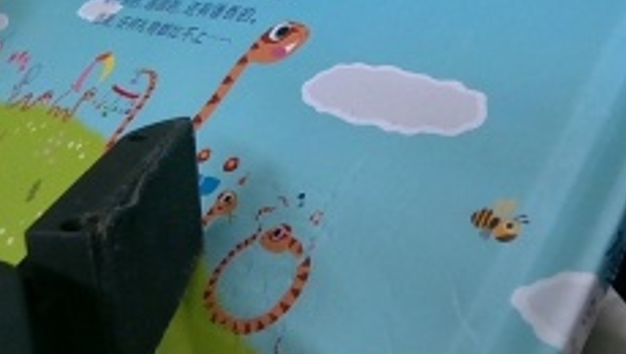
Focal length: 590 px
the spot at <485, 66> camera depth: 8.9 centimeters
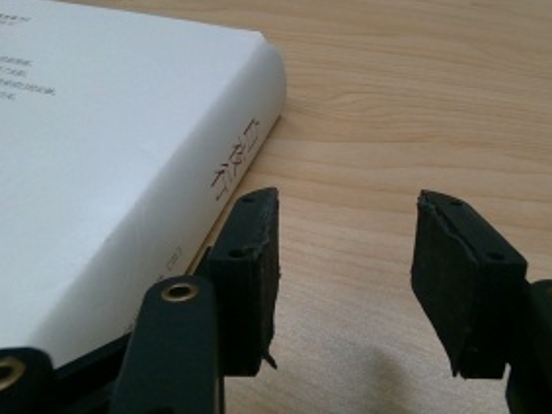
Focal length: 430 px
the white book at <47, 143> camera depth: 13.2 centimeters
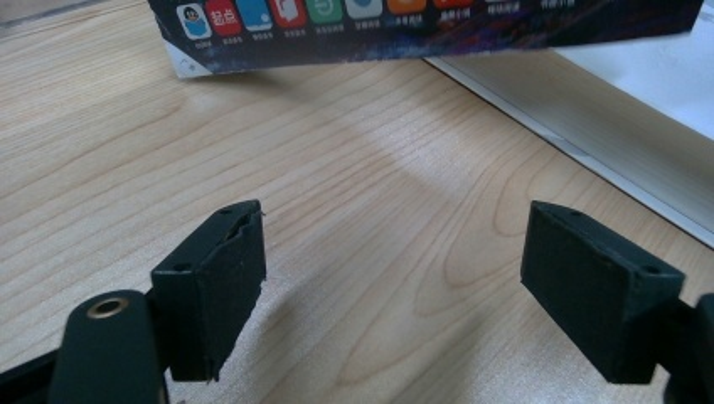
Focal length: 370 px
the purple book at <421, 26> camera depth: 12.8 centimeters
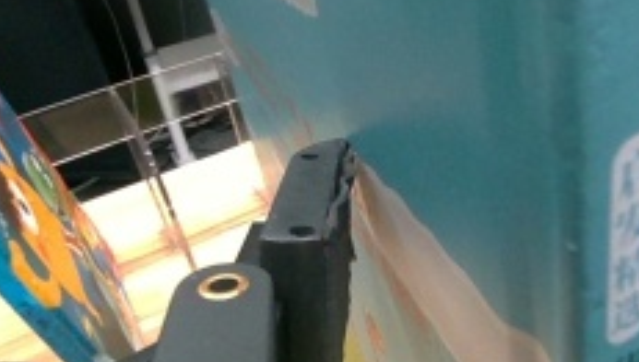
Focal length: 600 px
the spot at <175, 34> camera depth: 194.8 centimeters
